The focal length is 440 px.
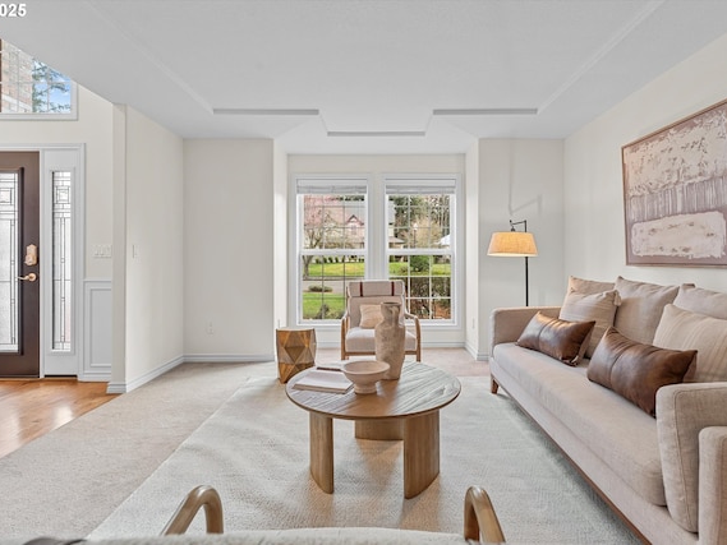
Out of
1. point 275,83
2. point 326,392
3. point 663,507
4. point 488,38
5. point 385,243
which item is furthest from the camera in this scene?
point 385,243

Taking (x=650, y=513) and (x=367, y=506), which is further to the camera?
(x=367, y=506)

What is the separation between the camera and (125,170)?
376 centimetres

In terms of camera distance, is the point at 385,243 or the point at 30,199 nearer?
the point at 30,199

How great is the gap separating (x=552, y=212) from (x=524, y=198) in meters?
0.34

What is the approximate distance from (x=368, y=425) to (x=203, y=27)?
8.33 ft

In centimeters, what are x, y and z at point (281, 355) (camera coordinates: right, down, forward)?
(-72, 74, 392)

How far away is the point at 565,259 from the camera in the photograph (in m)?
4.67

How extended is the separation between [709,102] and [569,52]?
884 mm

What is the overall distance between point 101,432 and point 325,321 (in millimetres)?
3007

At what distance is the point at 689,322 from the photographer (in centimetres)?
193

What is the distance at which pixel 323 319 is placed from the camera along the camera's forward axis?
561 centimetres

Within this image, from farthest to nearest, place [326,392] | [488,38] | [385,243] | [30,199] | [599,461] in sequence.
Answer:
[385,243] > [30,199] > [488,38] > [326,392] > [599,461]

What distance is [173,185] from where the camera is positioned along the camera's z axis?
15.0 feet

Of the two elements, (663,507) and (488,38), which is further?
(488,38)

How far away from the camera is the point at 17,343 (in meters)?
4.12

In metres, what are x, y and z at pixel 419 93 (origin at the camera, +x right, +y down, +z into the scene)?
(0.46, -1.47, 3.59)

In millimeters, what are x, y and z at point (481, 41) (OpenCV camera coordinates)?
(738, -1448, 2730)

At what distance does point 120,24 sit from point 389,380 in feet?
8.32

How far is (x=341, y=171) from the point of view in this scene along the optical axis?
5503 millimetres

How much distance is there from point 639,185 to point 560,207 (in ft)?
4.90

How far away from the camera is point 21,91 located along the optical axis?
4.18m

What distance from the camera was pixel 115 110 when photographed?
3.79m
